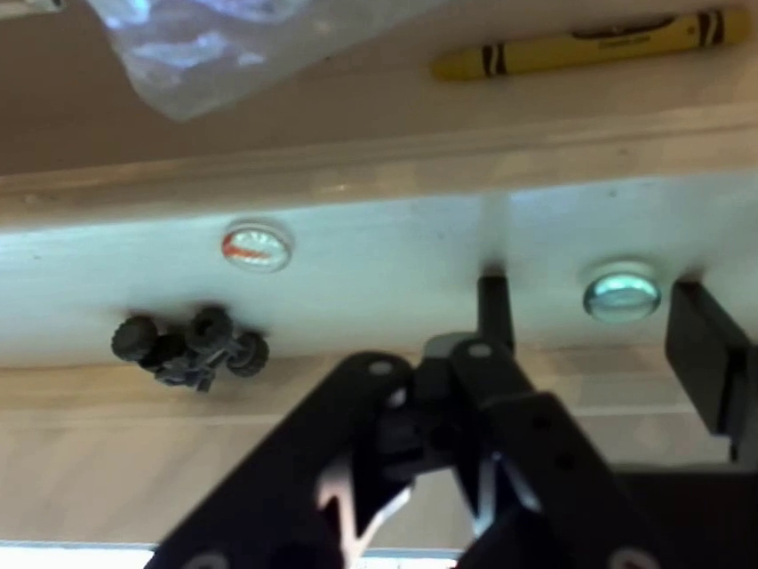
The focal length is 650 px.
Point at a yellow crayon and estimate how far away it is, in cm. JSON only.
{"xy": [591, 45], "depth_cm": 18.3}
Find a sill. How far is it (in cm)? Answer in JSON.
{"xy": [391, 280], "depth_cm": 16.8}
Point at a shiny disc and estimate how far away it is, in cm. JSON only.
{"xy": [622, 294], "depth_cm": 16.1}
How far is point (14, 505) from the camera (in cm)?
21.3
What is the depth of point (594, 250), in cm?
15.2
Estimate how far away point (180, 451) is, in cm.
21.2
